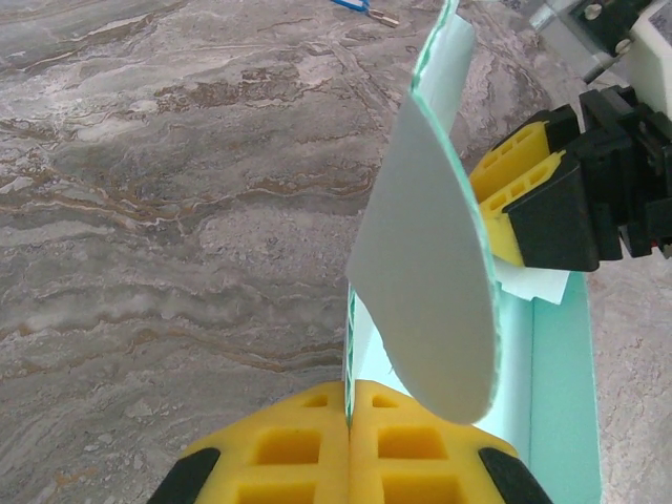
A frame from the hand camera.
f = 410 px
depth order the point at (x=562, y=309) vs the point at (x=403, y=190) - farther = the point at (x=562, y=309)
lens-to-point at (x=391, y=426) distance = 70 mm
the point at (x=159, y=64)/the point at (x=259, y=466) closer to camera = the point at (x=259, y=466)
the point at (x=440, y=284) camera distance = 61 mm
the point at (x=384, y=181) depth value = 65 mm
